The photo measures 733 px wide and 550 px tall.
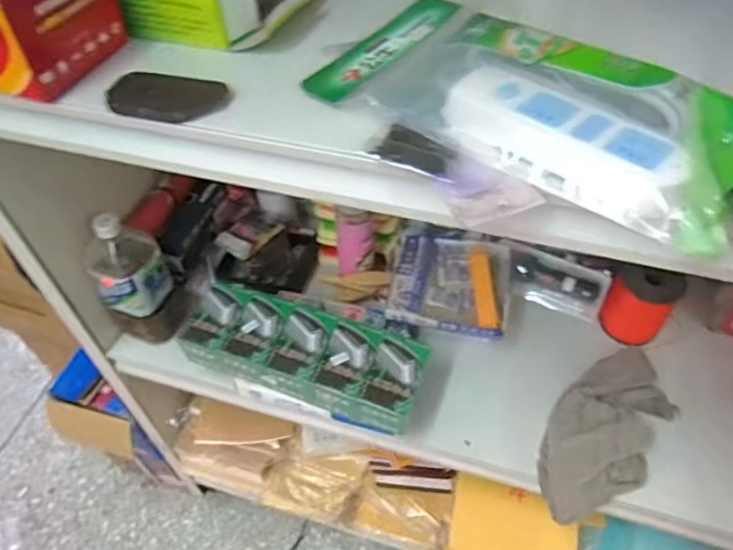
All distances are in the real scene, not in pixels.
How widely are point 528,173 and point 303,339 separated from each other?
43.5 centimetres

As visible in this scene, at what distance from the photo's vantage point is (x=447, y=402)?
2.579 ft

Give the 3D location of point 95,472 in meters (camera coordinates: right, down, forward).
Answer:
(-0.653, 0.475, 1.396)

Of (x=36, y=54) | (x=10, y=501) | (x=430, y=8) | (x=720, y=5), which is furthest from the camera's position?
(x=10, y=501)

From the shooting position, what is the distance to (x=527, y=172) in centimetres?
39.4

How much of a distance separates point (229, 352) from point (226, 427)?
35.4 centimetres

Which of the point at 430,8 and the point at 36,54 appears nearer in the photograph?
the point at 36,54

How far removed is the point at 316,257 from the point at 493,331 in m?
0.330

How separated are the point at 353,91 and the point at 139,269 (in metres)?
0.449

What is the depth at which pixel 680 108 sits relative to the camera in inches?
14.98

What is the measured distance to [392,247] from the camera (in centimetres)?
91.7

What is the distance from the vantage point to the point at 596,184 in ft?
1.224

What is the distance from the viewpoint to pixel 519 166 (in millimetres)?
398

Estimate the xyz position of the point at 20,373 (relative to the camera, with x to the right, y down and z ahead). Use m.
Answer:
(-0.919, 0.261, 1.540)

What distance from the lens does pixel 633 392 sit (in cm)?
74.1

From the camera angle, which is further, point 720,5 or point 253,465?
point 253,465

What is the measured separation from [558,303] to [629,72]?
0.558 m

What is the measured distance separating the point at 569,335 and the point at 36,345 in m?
1.149

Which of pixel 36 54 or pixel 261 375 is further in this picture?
pixel 261 375

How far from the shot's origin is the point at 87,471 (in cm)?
139.7

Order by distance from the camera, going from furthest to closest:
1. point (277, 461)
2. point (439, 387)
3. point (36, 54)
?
1. point (277, 461)
2. point (439, 387)
3. point (36, 54)

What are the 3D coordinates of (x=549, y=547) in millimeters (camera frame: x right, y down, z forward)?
(268, 400, 850)

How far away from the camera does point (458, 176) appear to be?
1.297 feet
